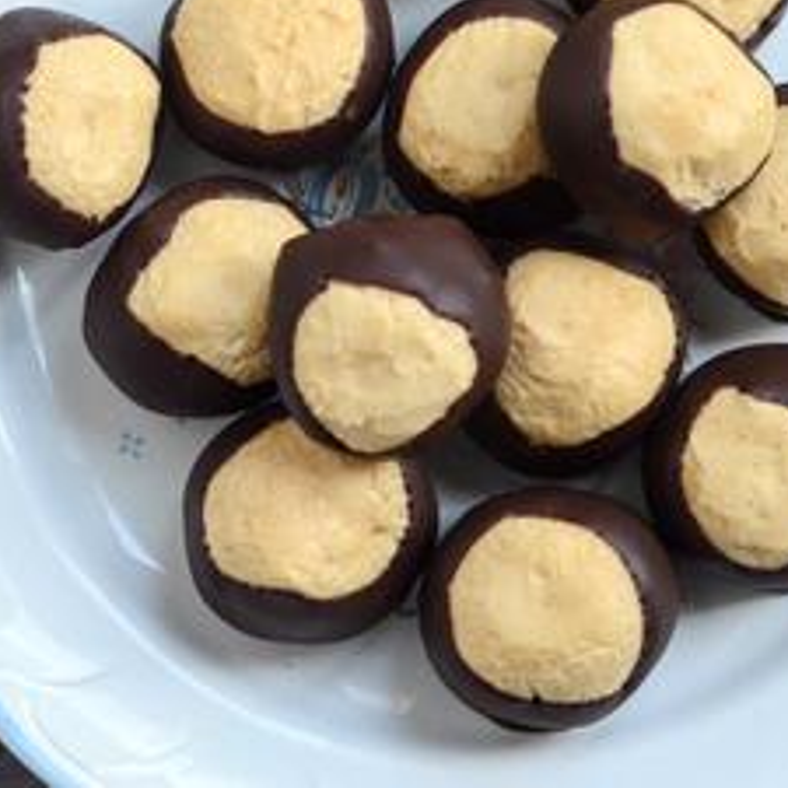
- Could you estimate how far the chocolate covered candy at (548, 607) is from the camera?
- 464 millimetres
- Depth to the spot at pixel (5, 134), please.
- 470 millimetres
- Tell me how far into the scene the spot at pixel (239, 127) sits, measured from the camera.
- 477 millimetres
